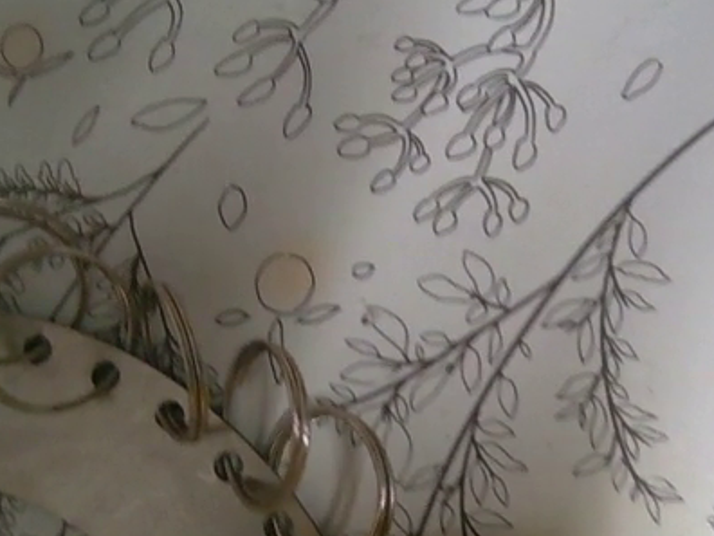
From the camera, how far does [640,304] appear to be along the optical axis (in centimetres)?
9.5

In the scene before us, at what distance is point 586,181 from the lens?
98 mm

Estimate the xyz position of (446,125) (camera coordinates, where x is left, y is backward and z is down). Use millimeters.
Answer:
(-13, -102, -20)

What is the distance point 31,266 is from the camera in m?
0.113

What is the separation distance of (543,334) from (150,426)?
6.0 cm

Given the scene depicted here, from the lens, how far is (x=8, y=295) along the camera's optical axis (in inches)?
4.48

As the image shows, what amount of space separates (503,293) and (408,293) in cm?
1.4

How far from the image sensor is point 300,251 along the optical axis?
0.105m

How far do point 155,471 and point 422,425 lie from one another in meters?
0.041

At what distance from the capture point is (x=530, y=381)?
9.7 cm

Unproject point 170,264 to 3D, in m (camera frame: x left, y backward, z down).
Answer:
(0.028, -0.109, 0.000)

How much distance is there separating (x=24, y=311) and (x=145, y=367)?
2.1 cm

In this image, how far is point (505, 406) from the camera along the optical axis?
98 millimetres

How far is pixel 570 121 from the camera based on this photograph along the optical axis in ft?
0.324
